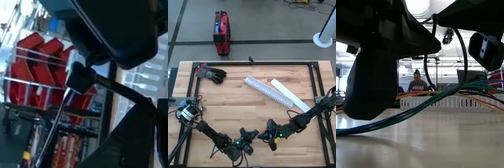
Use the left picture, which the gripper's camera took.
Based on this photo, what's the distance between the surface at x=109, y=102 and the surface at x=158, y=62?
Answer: Between the surface at x=109, y=102 and the surface at x=158, y=62, the distance is 14.1 inches.
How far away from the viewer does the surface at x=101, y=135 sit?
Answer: From the lens, the surface at x=101, y=135 is about 27.2 inches away.
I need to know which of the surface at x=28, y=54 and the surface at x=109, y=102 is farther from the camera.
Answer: Seen from the camera, of the surface at x=28, y=54 and the surface at x=109, y=102 the further one is the surface at x=28, y=54.
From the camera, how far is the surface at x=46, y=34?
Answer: The camera depth at the surface at x=46, y=34 is 154.4 inches.
